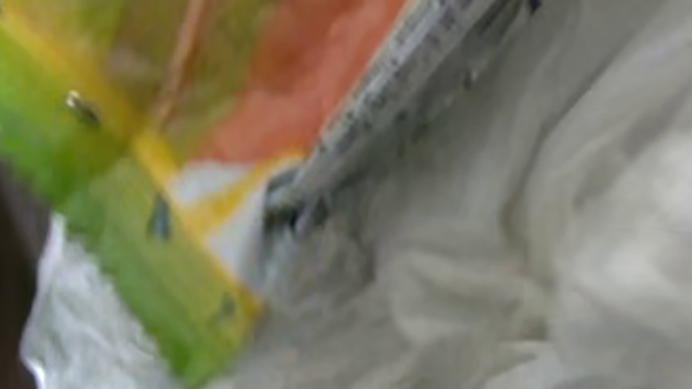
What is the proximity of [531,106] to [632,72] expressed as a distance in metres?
0.01

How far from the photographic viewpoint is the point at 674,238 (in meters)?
0.09

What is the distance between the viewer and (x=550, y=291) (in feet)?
0.29

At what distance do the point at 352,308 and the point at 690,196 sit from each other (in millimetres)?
48

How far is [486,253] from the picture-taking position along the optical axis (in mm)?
93

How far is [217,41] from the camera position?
0.289 feet

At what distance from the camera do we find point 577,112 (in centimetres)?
8.7

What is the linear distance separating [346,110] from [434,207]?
0.068 ft

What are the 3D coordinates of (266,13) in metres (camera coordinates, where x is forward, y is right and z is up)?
(0.087, -0.009, 0.022)

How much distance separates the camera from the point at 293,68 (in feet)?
0.28

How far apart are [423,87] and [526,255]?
2.7cm

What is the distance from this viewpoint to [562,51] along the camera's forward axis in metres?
0.09

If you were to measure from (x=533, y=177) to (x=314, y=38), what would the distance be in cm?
3.4

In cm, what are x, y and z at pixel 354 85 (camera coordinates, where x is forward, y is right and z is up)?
(8.4, 0.1, 1.3)

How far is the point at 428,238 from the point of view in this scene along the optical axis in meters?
0.10

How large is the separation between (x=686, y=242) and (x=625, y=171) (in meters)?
0.01

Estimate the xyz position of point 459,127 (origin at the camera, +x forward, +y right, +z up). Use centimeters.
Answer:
(9.4, 1.6, 0.9)

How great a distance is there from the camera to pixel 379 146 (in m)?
0.09
